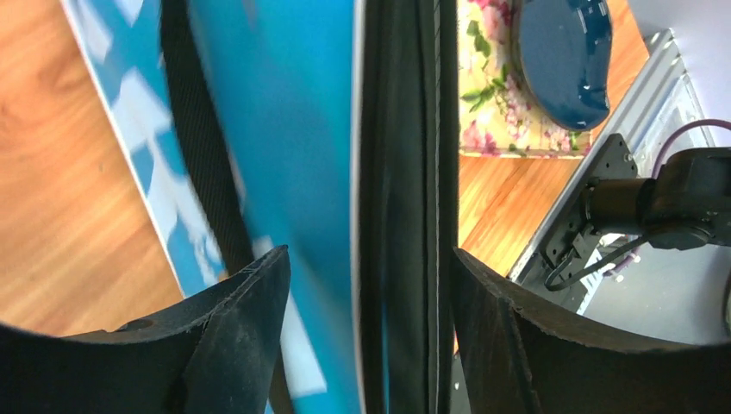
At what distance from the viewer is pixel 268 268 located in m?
0.118

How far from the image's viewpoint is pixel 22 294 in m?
0.204

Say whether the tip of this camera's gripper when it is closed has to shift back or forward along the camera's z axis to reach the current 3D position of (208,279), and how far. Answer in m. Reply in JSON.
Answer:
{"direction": "forward", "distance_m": 0.088}

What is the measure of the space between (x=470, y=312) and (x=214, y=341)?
0.077 meters

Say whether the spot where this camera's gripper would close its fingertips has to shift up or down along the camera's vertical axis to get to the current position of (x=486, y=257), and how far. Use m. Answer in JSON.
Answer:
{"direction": "down", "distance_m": 0.029}

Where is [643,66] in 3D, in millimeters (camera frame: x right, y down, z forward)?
(370, -196, 503)

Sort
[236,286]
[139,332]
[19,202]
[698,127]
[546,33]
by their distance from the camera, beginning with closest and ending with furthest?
1. [139,332]
2. [236,286]
3. [19,202]
4. [546,33]
5. [698,127]

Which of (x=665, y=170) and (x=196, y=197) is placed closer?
(x=196, y=197)

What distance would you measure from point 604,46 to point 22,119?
505mm

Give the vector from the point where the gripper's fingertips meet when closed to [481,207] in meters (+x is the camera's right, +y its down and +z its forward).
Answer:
(0.109, -0.021, 0.217)

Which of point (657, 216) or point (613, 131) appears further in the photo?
point (613, 131)

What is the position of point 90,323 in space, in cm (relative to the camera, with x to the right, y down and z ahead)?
(-16.7, 6.7, 21.8)

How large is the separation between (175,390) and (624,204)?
446 millimetres

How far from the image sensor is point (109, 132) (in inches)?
8.68

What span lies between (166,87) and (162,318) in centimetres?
18.2

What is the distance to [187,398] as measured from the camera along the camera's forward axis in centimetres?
6.7

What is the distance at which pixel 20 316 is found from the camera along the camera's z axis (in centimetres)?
20.4

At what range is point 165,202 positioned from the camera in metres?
0.229

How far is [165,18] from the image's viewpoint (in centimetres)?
21.3

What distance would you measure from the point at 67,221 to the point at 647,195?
491 mm

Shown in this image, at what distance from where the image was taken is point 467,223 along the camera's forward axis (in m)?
0.357

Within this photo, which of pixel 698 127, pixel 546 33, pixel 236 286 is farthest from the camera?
pixel 698 127

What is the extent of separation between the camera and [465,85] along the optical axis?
348 millimetres

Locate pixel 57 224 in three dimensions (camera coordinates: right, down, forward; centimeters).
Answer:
(-17.9, 0.8, 21.0)

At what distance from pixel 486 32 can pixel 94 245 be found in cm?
36.4

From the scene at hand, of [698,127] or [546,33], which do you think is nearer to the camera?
[546,33]

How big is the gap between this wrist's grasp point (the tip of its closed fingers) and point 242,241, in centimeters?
11.1
